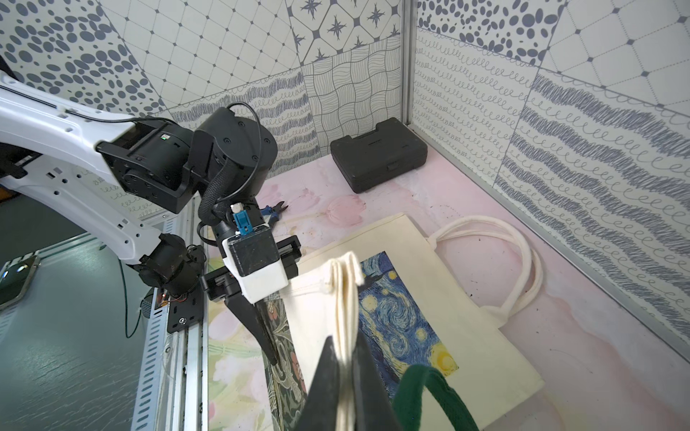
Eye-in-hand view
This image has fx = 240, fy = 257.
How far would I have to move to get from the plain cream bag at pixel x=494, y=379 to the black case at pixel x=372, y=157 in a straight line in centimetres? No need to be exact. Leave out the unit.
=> 50
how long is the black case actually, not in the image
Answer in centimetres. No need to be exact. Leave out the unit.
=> 23
